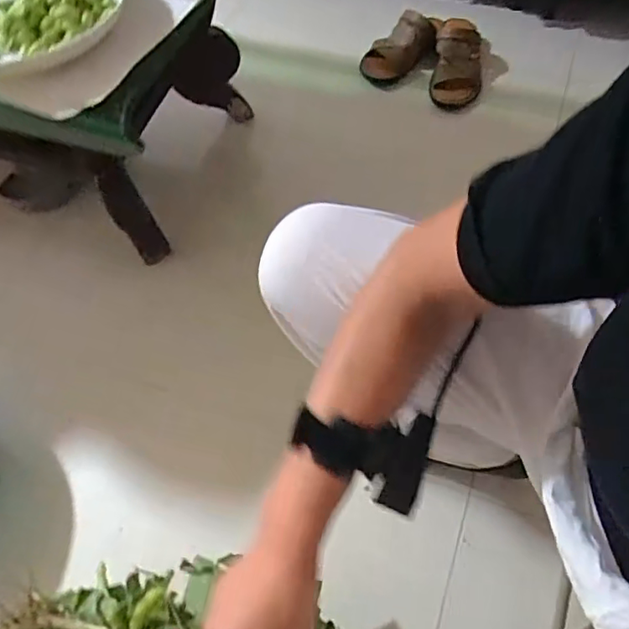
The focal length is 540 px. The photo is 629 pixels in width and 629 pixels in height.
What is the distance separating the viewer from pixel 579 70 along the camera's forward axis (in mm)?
1195

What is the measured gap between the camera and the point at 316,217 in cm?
44.0

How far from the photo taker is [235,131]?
1172 mm

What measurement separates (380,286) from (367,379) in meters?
0.06

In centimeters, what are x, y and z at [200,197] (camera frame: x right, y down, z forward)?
(-25.1, -26.5, 125.4)

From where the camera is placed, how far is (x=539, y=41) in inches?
50.29

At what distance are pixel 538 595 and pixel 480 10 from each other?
4.338 ft

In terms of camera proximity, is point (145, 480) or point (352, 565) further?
point (145, 480)

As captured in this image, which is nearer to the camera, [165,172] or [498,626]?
[498,626]

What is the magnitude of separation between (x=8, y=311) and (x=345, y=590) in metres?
0.71

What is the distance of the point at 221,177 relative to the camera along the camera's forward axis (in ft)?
4.06

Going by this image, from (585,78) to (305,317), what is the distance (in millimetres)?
1114

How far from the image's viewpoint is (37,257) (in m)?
1.00

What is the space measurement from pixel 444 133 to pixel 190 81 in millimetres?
567

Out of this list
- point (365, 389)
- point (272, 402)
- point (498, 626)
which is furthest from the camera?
point (272, 402)

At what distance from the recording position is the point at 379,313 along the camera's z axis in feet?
1.12

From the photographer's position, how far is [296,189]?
4.290ft

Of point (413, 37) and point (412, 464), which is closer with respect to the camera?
point (412, 464)

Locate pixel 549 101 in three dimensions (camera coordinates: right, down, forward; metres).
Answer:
(0.539, -0.486, 1.193)

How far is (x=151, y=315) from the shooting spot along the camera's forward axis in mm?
964

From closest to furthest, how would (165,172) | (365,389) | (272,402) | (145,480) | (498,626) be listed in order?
(365,389) < (498,626) < (145,480) < (272,402) < (165,172)

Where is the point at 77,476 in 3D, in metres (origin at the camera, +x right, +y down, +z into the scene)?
(-0.318, 0.220, 0.771)

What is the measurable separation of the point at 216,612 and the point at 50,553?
1.755ft
